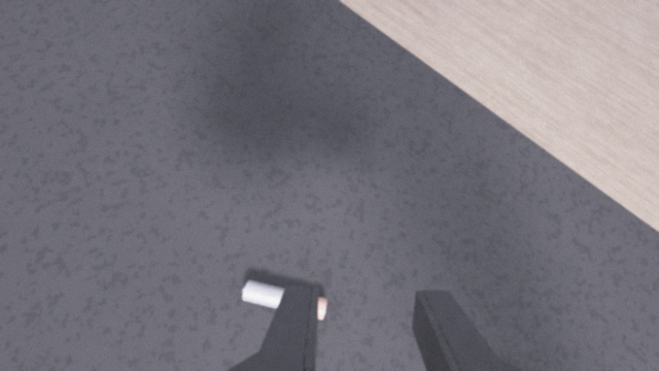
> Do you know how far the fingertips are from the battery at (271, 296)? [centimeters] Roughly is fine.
9 centimeters
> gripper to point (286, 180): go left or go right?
left
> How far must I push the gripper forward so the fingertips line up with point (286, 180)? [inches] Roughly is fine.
5 inches
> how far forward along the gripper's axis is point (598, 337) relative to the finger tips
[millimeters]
76 millimeters
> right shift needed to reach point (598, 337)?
yes
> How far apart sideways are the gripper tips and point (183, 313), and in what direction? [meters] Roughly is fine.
left by 0.09 meters
